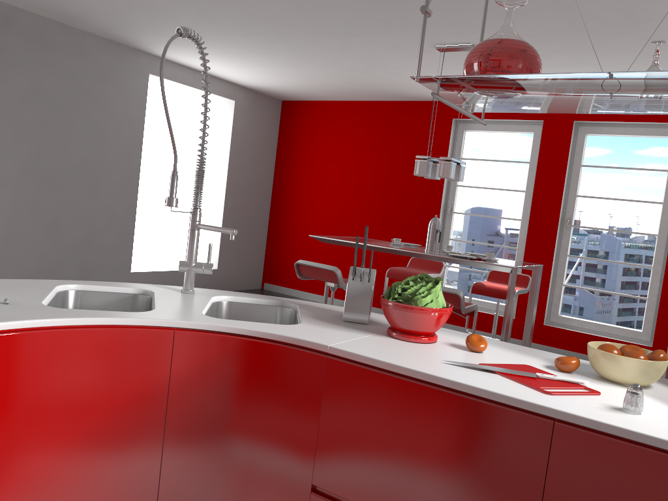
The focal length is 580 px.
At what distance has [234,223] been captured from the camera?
24.4 ft

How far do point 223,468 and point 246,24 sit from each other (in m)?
3.78

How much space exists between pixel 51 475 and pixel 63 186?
4.42 metres

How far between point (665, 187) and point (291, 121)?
4.51 m

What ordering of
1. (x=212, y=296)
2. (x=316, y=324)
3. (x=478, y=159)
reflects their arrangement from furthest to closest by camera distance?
(x=478, y=159) → (x=212, y=296) → (x=316, y=324)

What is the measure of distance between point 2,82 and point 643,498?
5366mm

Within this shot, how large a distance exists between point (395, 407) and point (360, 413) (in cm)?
11

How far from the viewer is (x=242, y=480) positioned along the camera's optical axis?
170 cm

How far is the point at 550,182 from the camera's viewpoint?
5.97 metres

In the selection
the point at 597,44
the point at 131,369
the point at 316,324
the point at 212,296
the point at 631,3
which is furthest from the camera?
the point at 597,44

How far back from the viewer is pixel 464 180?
21.6 feet

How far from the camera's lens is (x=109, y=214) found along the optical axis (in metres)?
5.88

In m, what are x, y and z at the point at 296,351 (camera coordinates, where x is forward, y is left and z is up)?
(1.63, 0.11, -0.28)

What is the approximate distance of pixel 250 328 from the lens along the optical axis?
1678mm

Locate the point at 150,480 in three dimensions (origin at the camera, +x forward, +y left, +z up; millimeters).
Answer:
(1693, 537, -673)

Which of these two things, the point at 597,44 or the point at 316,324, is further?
the point at 597,44

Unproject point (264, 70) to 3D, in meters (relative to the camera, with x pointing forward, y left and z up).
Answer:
(6.16, 0.74, 1.91)

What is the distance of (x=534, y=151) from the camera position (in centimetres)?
616

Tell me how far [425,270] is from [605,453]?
446 centimetres

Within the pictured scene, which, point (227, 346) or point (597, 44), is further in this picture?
point (597, 44)

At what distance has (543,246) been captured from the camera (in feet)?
19.7

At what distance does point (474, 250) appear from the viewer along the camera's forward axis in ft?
21.4

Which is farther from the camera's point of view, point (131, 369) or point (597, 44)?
point (597, 44)
